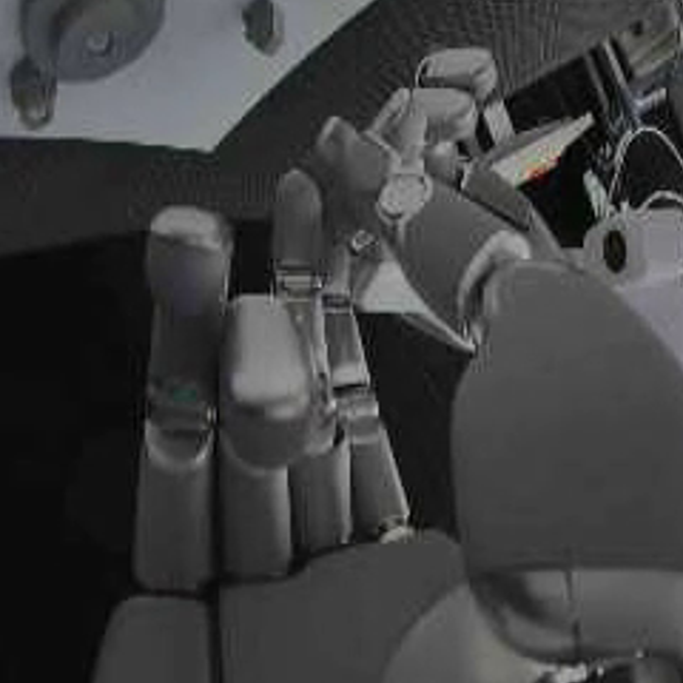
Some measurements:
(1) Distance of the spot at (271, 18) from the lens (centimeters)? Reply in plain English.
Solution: Around 16.9 centimetres.
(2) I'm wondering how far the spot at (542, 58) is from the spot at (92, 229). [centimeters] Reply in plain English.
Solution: Looks like 55.9 centimetres.
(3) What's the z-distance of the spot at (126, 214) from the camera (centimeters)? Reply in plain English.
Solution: Estimated at 32.0 centimetres.
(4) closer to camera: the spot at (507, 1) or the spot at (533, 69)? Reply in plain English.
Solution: The closer one is the spot at (507, 1).
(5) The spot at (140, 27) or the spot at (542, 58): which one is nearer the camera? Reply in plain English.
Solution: The closer one is the spot at (140, 27).
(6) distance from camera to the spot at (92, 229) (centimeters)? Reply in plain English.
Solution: It's roughly 30.2 centimetres from the lens.
